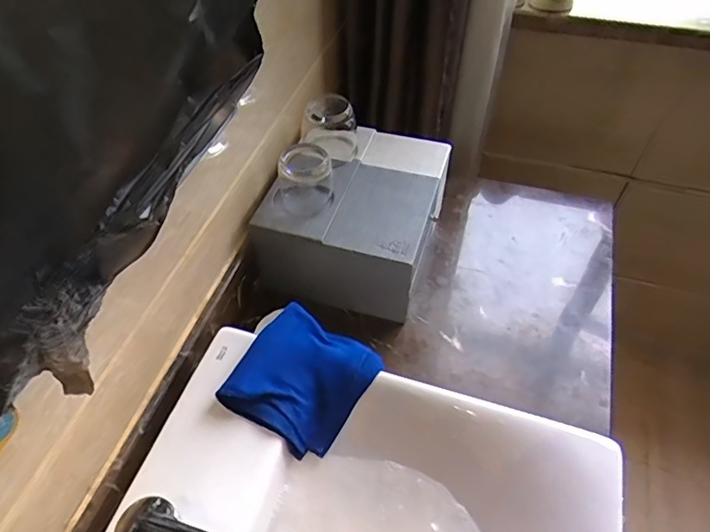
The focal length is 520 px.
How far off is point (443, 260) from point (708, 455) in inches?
40.04

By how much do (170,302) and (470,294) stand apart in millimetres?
441

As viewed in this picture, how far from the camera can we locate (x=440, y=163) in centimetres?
80.7

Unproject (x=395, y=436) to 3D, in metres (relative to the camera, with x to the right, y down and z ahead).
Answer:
(0.041, 0.178, 0.545)

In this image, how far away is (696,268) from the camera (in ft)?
4.455

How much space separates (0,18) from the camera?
235mm

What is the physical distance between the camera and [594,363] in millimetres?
732

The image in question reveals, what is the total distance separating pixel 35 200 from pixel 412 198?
0.520m

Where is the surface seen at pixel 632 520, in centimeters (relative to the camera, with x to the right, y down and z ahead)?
(61.4, 56.6, 119.6)

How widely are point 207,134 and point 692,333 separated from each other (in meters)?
1.455

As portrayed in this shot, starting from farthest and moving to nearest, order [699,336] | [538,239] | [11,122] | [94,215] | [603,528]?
[699,336] → [538,239] → [603,528] → [94,215] → [11,122]

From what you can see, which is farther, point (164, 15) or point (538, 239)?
point (538, 239)

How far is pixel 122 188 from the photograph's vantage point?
1.297ft

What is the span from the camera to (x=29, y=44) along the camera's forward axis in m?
0.254

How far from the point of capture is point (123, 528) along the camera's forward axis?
0.357 meters

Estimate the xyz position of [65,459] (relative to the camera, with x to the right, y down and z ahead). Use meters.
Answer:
(-0.266, 0.178, 0.463)

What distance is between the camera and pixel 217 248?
2.208ft

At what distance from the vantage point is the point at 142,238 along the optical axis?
0.413 m

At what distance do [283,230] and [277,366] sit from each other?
211mm

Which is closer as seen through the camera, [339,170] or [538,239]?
[339,170]

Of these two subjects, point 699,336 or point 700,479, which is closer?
point 700,479

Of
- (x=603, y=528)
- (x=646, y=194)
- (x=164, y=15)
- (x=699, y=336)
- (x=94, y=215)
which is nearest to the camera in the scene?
(x=164, y=15)

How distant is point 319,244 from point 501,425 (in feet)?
1.024
